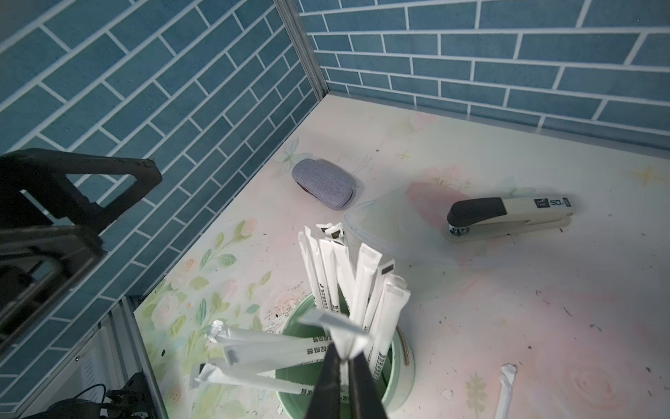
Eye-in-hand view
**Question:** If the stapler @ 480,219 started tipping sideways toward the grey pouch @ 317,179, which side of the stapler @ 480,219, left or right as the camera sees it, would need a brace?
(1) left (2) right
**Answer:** (1)

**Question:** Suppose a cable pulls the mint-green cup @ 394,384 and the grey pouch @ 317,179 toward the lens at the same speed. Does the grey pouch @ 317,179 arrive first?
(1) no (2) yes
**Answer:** (1)

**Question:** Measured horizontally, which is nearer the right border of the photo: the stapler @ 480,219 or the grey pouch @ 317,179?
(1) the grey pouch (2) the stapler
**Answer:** (2)

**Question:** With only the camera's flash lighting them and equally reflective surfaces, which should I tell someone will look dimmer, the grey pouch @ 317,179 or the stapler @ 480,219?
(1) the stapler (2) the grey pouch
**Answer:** (2)

